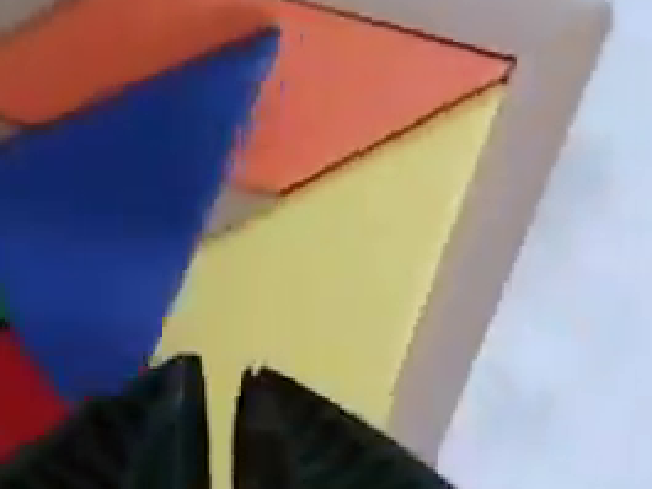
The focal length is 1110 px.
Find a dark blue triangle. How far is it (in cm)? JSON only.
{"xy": [84, 212], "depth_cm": 14.3}
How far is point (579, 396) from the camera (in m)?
0.167
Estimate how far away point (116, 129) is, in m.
0.139
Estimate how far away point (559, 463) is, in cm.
17.2
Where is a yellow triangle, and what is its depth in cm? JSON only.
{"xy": [308, 293], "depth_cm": 15.0}
